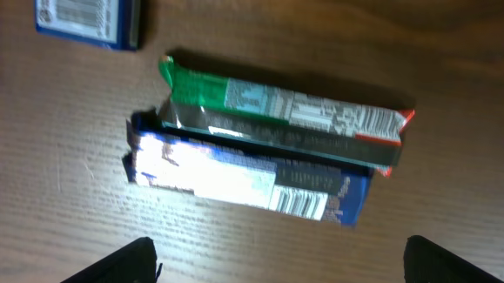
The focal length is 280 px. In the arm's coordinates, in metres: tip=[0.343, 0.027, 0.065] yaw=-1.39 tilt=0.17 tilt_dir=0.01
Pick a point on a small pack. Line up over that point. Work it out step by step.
Small pack: pixel (87, 17)
Going straight down, the gripper lands at: (273, 192)
Error right in the image ~ -0.082 m
Error up in the image ~ 0.084 m
Image right, in the arm's axes = (cos(yaw), sin(yaw)) = (cos(-1.39), sin(-1.39)) = (0.180, -0.984)
Image up, in the arm's axes = (-sin(yaw), cos(yaw)) = (0.984, 0.180)
Move = error right * image right + error up * image up = -0.082 * (0.180, -0.984) + 0.084 * (0.984, 0.180) = (0.068, 0.096) m
New position = tip + move = (0.343, 0.027) + (0.068, 0.096) = (0.411, 0.123) m
Distance to move = sqrt(0.068**2 + 0.096**2) = 0.118 m
Already lined up (within 0.02 m)? 0.118 >= 0.02, so no
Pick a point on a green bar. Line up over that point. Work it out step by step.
Green bar: pixel (287, 99)
Going straight down, the gripper lands at: (273, 192)
Error right in the image ~ 0.007 m
Error up in the image ~ 0.049 m
Image right, in the arm's axes = (cos(yaw), sin(yaw)) = (cos(-1.39), sin(-1.39)) = (0.180, -0.984)
Image up, in the arm's axes = (-sin(yaw), cos(yaw)) = (0.984, 0.180)
Move = error right * image right + error up * image up = 0.007 * (0.180, -0.984) + 0.049 * (0.984, 0.180) = (0.049, 0.002) m
New position = tip + move = (0.343, 0.027) + (0.049, 0.002) = (0.392, 0.029) m
Distance to move = sqrt(0.049**2 + 0.002**2) = 0.049 m
Already lined up (within 0.02 m)? 0.049 >= 0.02, so no
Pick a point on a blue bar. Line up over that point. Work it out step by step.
Blue bar: pixel (235, 178)
Going straight down, the gripper lands at: (273, 192)
Error right in the image ~ -0.020 m
Error up in the image ~ 0.008 m
Image right, in the arm's axes = (cos(yaw), sin(yaw)) = (cos(-1.39), sin(-1.39)) = (0.180, -0.984)
Image up, in the arm's axes = (-sin(yaw), cos(yaw)) = (0.984, 0.180)
Move = error right * image right + error up * image up = -0.020 * (0.180, -0.984) + 0.008 * (0.984, 0.180) = (0.004, 0.021) m
New position = tip + move = (0.343, 0.027) + (0.004, 0.021) = (0.347, 0.048) m
Distance to move = sqrt(0.004**2 + 0.021**2) = 0.021 m
Already lined up (within 0.02 m)? 0.021 >= 0.02, so no
